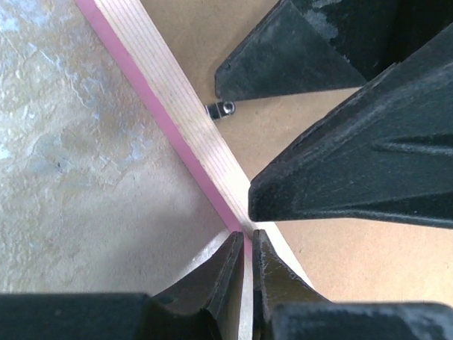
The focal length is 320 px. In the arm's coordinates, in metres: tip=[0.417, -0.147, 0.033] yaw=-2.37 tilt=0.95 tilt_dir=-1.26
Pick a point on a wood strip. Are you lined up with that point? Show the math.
Wood strip: pixel (119, 19)
Going straight down, the gripper lands at: (231, 231)
Error right in the image ≈ -0.055 m
Error up in the image ≈ 0.086 m
Image right, in the arm's axes = (cos(yaw), sin(yaw)) = (cos(-2.37), sin(-2.37)) = (-0.717, -0.697)
Image up, in the arm's axes = (-sin(yaw), cos(yaw)) = (0.697, -0.717)
Move = error right × image right + error up × image up = -0.055 × (-0.717, -0.697) + 0.086 × (0.697, -0.717) = (0.099, -0.023) m
New position = tip + move = (0.417, -0.147) + (0.099, -0.023) = (0.516, -0.170) m
Distance to move = √(0.099² + (-0.023)²) = 0.102 m
Lined up (within 0.02 m)? 0.102 ≥ 0.02, so no
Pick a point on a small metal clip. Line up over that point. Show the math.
Small metal clip: pixel (220, 110)
Going straight down, the gripper lands at: (231, 231)
Error right in the image ≈ -0.011 m
Error up in the image ≈ 0.058 m
Image right, in the arm's axes = (cos(yaw), sin(yaw)) = (cos(-2.37), sin(-2.37)) = (-0.717, -0.697)
Image up, in the arm's axes = (-sin(yaw), cos(yaw)) = (0.697, -0.717)
Move = error right × image right + error up × image up = -0.011 × (-0.717, -0.697) + 0.058 × (0.697, -0.717) = (0.048, -0.034) m
New position = tip + move = (0.417, -0.147) + (0.048, -0.034) = (0.465, -0.181) m
Distance to move = √(0.048² + (-0.034)²) = 0.059 m
Already lined up (within 0.02 m)? 0.059 ≥ 0.02, so no
